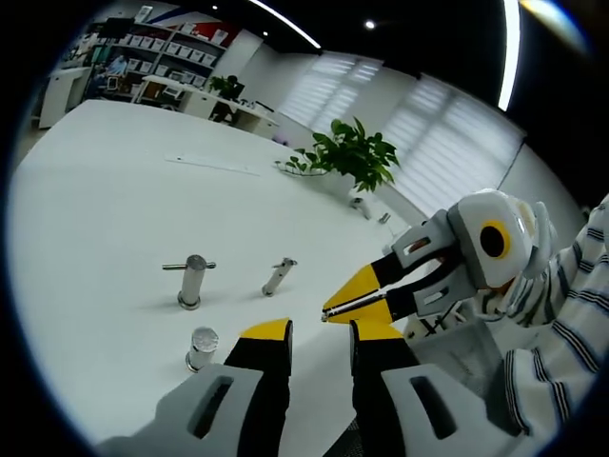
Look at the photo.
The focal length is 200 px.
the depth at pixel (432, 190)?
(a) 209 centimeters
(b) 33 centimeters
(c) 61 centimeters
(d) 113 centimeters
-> a
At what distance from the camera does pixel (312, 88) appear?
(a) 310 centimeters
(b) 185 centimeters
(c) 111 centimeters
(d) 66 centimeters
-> a
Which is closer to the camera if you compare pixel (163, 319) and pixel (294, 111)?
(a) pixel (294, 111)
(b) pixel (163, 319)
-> b
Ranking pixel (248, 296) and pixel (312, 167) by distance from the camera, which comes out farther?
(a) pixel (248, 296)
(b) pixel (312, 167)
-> b
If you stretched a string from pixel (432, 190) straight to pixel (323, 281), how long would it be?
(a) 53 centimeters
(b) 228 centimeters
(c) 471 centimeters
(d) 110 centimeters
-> b
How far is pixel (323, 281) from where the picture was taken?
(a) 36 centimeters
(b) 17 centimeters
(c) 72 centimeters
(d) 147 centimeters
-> a
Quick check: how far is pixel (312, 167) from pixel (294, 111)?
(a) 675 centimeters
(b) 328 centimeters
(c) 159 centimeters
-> b
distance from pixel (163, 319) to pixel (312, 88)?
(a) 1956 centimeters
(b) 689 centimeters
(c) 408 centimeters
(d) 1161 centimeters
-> c
